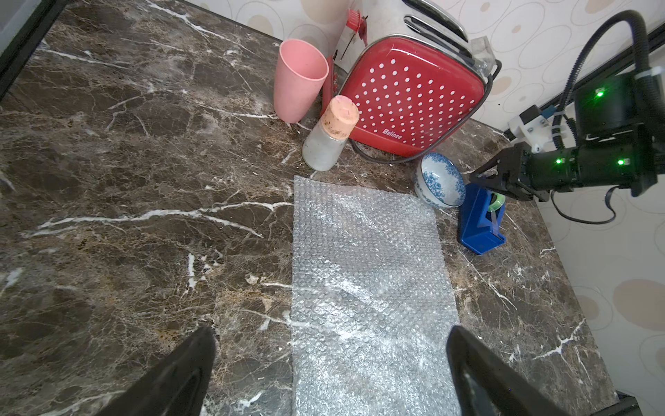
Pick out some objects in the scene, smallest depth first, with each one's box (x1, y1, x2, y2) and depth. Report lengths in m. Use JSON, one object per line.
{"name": "red toaster", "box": [334, 0, 494, 157], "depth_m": 0.352}
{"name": "clear bubble wrap sheet", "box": [289, 177, 460, 416], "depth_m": 0.355}
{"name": "pink plastic cup", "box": [274, 39, 329, 123], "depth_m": 0.385}
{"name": "blue plastic box", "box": [459, 183, 506, 255], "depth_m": 0.475}
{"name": "blue and white bowl", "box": [414, 153, 466, 209], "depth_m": 0.513}

